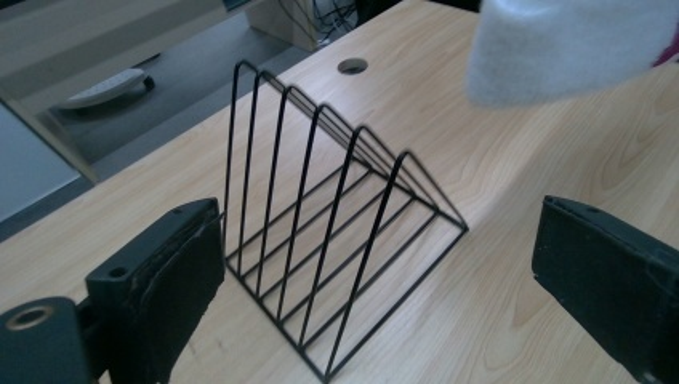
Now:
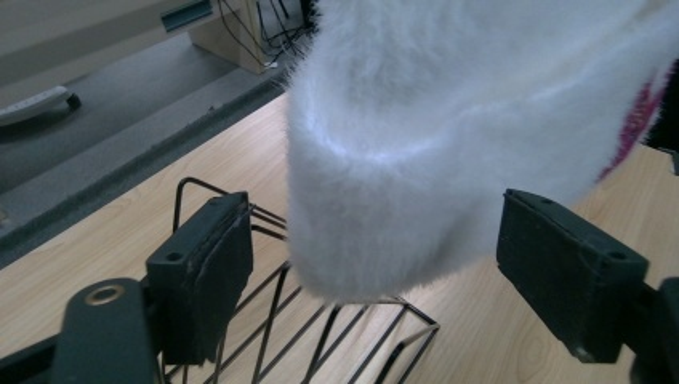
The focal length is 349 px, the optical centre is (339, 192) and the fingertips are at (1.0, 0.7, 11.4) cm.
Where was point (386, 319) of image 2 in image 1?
[417, 223]
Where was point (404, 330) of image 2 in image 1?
[434, 232]
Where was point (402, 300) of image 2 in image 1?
[434, 206]
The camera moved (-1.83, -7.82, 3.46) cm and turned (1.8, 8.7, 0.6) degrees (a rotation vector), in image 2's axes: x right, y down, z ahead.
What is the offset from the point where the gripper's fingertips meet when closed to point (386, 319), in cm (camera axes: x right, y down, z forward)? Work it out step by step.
In image 1: (417, 223)
Lens distortion: small
With the camera's turn undone = (417, 223) rotated by (-1.8, -8.7, -0.6) degrees = (363, 233)
Shift in y = 233 - 319 = -86 px
Pixels from centre = 233 - 192 = 41 px
Depth = (focal length × move down - pixels from centre × move ahead) / shift = (349 × (-7.82) - 41 × 3.46) / (-86) = (-2729.18 - 141.86) / (-86) = -2871.04 / (-86) = 33.4 cm
Right of the camera = (x - centre x) × depth / focal length = (386 - 339) × 33.4 / 349 = 4.5 cm
Down from the camera = (y - centre y) × depth / focal length = (319 - 192) × 33.4 / 349 = 12.2 cm
From the fingertips = (right, down, depth) - fingertips = (4.5, 12.2, 33.4) - (1.0, 0.7, 11.4) = (3.5, 11.5, 22.0) cm
Between the fingers? no
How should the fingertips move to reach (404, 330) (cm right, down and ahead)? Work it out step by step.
In image 1: (434, 232)
Lens distortion: small
With the camera's turn undone = (434, 232) rotated by (-1.8, -8.7, -0.6) degrees = (380, 241)
Shift in y = 241 - 330 = -89 px
Pixels from centre = 241 - 192 = 49 px
Depth = (focal length × move down - pixels from centre × move ahead) / shift = (349 × (-7.82) - 49 × 3.46) / (-89) = (-2729.18 - 169.54) / (-89) = -2898.72 / (-89) = 32.6 cm
Right of the camera = (x - centre x) × depth / focal length = (404 - 339) × 32.6 / 349 = 6.1 cm
Down from the camera = (y - centre y) × depth / focal length = (330 - 192) × 32.6 / 349 = 12.9 cm
From the fingertips = (right, down, depth) - fingertips = (6.1, 12.9, 32.6) - (1.0, 0.7, 11.4) = (5.1, 12.2, 21.2) cm
Between the fingers? no
